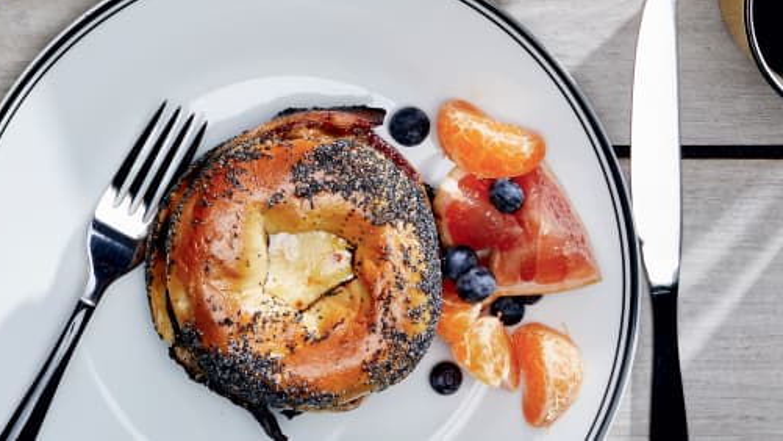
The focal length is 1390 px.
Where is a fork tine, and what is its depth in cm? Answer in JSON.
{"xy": [168, 169], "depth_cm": 54.4}
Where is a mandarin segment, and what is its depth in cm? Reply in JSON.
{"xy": [486, 143], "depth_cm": 53.4}
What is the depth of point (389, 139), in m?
0.551
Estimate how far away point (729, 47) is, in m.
0.552
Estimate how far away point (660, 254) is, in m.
0.536
